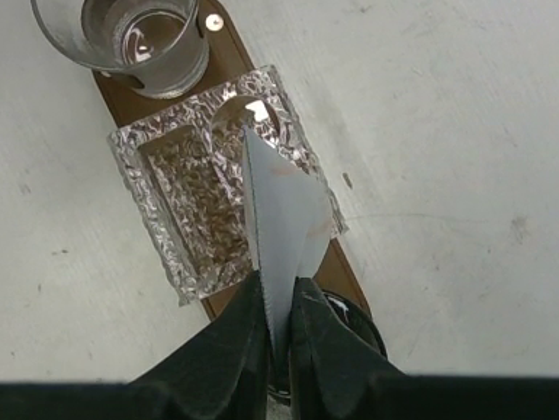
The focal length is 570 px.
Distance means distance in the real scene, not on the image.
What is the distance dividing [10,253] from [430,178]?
0.307 m

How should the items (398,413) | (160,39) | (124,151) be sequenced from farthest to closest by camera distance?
(160,39)
(124,151)
(398,413)

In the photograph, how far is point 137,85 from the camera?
0.346 meters

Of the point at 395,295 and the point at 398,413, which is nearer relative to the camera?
the point at 398,413

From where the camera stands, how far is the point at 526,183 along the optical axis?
41.2 cm

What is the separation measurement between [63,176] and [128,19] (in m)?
0.122

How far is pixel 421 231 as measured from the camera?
0.412m

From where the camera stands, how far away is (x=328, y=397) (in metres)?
0.070

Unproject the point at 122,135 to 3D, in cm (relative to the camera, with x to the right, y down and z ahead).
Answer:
(-8.3, -3.9, 30.5)

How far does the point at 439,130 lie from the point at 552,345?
177 mm

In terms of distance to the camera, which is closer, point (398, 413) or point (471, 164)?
point (398, 413)

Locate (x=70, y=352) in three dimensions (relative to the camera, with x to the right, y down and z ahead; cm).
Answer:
(-15.0, 10.2, 41.1)

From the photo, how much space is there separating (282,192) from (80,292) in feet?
0.989

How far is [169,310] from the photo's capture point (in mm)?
411

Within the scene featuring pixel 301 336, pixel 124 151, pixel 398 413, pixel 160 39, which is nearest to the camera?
pixel 398 413

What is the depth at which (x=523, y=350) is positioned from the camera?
410 mm

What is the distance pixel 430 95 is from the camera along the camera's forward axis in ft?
1.355

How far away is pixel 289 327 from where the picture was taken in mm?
126

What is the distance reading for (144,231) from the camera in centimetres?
41.3

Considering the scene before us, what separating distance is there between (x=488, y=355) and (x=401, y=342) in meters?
0.065

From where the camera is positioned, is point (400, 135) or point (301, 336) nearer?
point (301, 336)

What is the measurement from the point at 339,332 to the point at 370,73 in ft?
1.112

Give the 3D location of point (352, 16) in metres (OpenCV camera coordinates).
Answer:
(0.053, -0.140, 0.414)
